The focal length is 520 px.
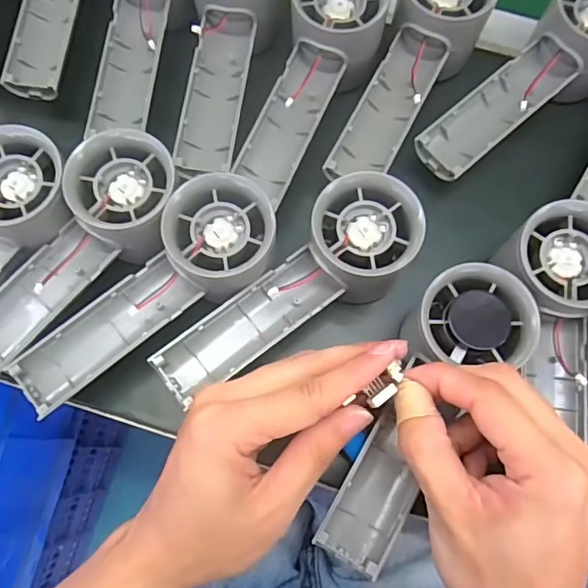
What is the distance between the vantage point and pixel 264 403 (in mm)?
212

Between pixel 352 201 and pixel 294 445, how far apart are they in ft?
0.43

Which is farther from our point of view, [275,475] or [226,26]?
[226,26]

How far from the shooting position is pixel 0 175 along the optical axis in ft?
0.92

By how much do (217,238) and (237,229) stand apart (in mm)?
12

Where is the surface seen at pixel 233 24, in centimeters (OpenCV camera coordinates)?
(-3.7, -16.5, 32.6)

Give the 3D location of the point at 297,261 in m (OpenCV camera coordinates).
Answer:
(0.002, -0.018, 0.287)

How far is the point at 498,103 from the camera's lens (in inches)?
12.73

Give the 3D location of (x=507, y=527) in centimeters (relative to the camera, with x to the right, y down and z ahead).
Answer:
(8.1, 8.9, 19.3)

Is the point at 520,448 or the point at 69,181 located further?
the point at 69,181

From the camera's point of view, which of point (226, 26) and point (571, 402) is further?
point (226, 26)

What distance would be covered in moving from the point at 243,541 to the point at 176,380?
0.09 m

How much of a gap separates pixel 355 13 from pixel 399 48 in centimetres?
3.8

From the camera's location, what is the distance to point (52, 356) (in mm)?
275

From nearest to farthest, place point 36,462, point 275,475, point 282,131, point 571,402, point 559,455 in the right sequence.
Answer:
1. point 559,455
2. point 275,475
3. point 571,402
4. point 282,131
5. point 36,462

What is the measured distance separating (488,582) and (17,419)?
0.52 metres

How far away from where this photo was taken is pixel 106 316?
285mm

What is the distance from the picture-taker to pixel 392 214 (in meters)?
0.28

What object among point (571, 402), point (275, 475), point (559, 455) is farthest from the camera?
point (571, 402)

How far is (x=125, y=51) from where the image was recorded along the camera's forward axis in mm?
331

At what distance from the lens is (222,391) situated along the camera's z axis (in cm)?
23.0

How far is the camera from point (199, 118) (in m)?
0.32

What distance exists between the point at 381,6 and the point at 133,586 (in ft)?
1.09
